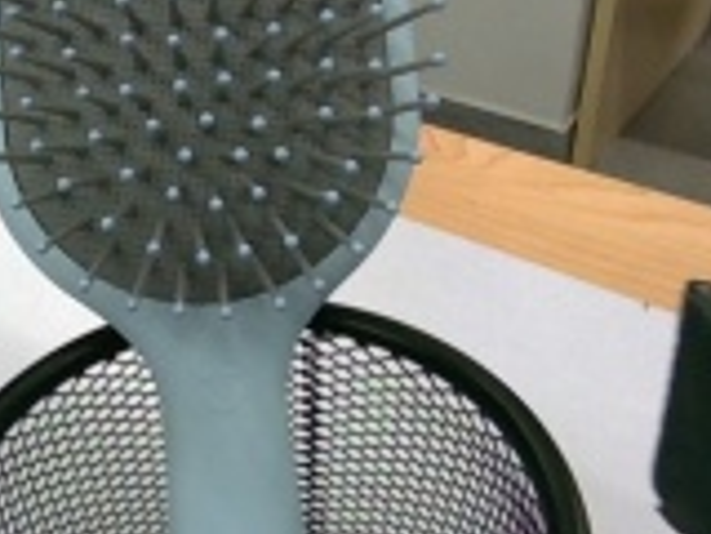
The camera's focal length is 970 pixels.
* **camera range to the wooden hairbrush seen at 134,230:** Not in the image
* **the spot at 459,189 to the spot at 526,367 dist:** 130 mm
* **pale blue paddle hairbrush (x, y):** 188,73
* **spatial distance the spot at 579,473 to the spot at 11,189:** 176 mm
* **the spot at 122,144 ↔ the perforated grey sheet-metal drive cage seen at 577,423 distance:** Not visible
